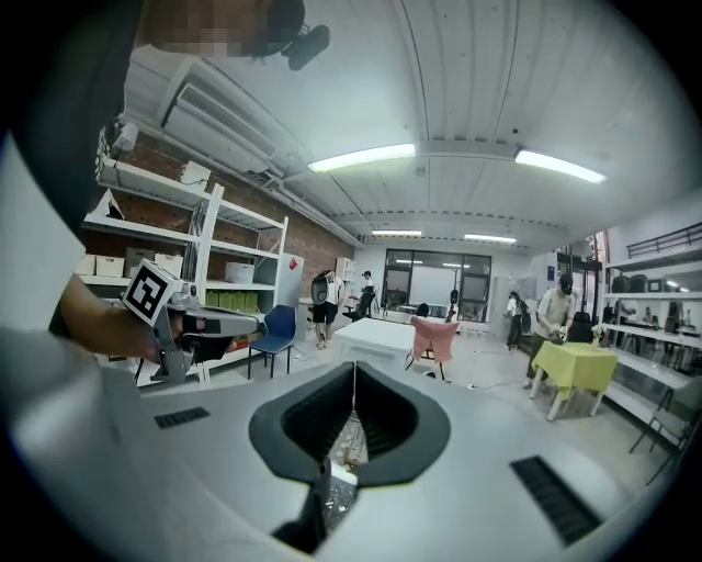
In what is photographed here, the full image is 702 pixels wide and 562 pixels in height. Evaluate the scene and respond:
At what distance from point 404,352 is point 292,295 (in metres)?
1.929

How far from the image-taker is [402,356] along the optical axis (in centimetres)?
109.1

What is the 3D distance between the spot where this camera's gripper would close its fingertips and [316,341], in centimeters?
315.2

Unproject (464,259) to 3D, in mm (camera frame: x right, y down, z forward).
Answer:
(3346, -689, 4484)

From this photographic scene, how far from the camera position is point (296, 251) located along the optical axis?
326.7 centimetres

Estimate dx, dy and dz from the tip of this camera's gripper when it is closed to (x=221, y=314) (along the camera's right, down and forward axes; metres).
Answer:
(-0.183, -0.007, 0.088)

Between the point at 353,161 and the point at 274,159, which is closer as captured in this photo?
the point at 353,161

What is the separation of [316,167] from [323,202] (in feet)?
5.703

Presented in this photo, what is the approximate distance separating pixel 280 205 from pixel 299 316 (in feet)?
6.818

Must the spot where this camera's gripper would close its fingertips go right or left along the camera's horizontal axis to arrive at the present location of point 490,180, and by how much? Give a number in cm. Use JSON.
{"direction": "right", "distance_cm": 194.1}

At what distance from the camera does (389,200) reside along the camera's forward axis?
296.4 cm

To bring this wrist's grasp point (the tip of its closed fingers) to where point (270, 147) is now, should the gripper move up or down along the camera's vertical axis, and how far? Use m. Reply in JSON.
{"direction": "up", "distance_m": 1.615}

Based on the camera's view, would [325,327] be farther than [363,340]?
Yes

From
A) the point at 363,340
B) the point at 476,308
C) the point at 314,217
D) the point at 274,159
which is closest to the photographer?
the point at 363,340

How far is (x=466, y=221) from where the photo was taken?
2885 millimetres

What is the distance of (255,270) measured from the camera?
91.54 inches

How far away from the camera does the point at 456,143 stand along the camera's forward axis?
4.207ft

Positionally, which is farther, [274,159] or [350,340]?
[274,159]

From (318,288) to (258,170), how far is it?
1.925 meters

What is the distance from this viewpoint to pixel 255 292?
83.28 inches

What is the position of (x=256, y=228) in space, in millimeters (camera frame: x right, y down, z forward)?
(-1542, -833, 2291)

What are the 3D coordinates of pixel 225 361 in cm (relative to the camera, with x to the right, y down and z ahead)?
(-146.7, 90.2, 148.3)

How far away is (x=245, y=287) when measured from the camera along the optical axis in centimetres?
169.8

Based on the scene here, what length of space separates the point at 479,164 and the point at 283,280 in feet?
10.111

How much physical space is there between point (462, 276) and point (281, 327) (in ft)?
16.402

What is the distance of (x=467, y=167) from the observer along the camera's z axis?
1.656 m

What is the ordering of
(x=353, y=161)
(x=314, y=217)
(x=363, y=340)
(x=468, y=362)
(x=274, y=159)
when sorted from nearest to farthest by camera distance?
(x=363, y=340) < (x=353, y=161) < (x=274, y=159) < (x=468, y=362) < (x=314, y=217)
